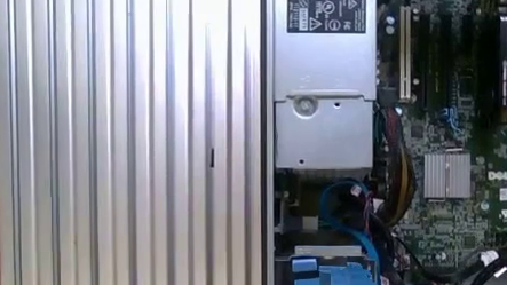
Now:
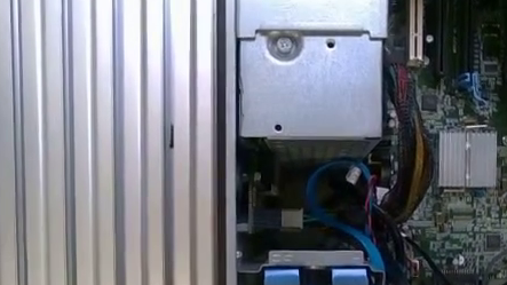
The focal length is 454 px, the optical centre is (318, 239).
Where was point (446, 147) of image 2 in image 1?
[430, 166]
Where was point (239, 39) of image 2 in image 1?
[275, 102]
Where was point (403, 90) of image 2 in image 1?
[392, 127]
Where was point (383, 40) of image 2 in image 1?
[374, 101]
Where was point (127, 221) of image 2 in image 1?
[177, 226]
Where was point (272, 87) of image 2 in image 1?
[298, 134]
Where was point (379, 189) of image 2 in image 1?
[375, 200]
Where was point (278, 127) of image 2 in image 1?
[301, 161]
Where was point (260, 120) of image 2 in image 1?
[289, 157]
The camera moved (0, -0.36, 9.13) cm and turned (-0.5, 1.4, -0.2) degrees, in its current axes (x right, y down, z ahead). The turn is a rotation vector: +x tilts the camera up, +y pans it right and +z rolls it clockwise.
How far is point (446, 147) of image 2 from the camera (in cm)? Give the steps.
In image 1: (430, 166)
Lens distortion: small
Corrected for the turn = (430, 166) rotated by (0.5, -1.4, 0.2) degrees = (419, 163)
Parallax in x = 419 - 446 = -27 px
Pixels from centre = 419 - 318 = 101 px
Depth = (focal length * move right - pixels from centre * move ahead) / parallax = (454 * 0 - 101 * 9.13) / (-27) = (0 - 922.13) / (-27) = -922.13 / (-27) = 34.2 cm
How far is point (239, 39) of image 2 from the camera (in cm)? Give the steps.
In image 1: (275, 102)
Lens distortion: small
Corrected for the turn = (275, 102) rotated by (0.5, -1.4, 0.2) degrees = (264, 97)
Parallax in y = 97 - 39 = 58 px
Pixels from centre = 97 - 239 = -142 px
Depth = (focal length * move down - pixels from centre * move ahead) / parallax = (454 * (-0.36) - (-142) * 9.13) / 58 = (-163.44 - (-1296.46)) / 58 = 1133.02 / 58 = 19.5 cm
